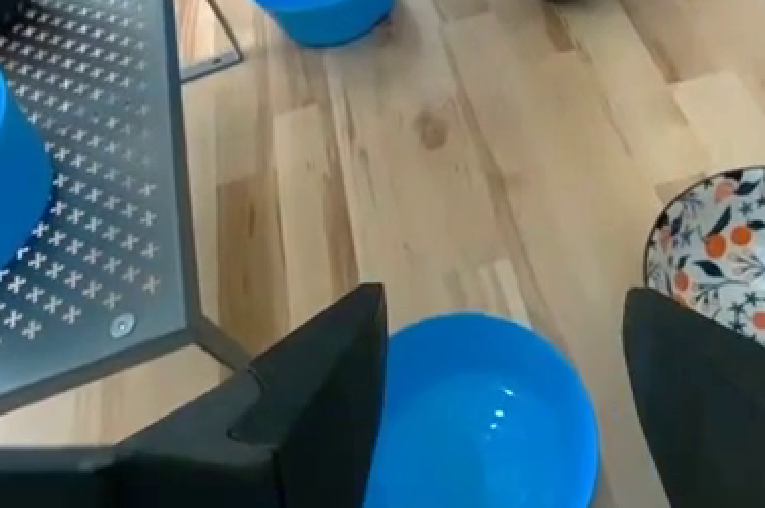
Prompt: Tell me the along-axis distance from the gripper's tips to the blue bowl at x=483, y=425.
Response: 17.6 cm

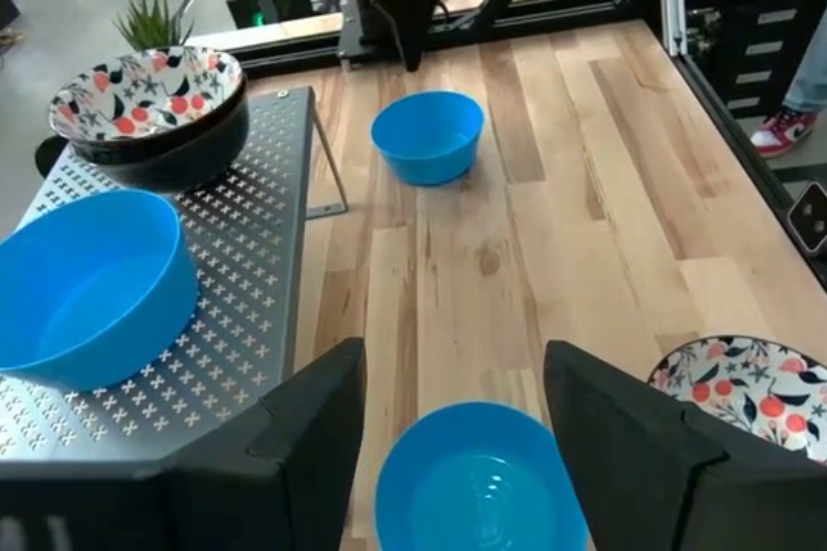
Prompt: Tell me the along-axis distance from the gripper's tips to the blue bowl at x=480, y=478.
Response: 16.6 cm

